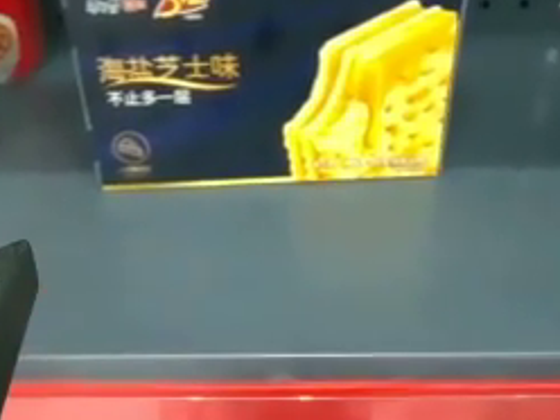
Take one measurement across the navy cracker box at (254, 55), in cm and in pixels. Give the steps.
Physical size: about 14.8 cm
Endpoints: (76, 62), (457, 49)
Size in the image = sqrt((457 - 76)^2 + (62 - 49)^2) = 381 px
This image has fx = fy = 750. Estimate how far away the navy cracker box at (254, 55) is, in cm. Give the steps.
Distance from the camera = focal length * physical size / size in the image = 750 * 14.8 / 381 = 29.1 cm
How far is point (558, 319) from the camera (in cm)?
27.0
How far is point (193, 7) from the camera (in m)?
0.274
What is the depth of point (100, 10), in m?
0.272
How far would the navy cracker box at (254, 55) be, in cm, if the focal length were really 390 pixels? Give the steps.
Distance from the camera = focal length * physical size / size in the image = 390 * 14.8 / 381 = 15.1 cm
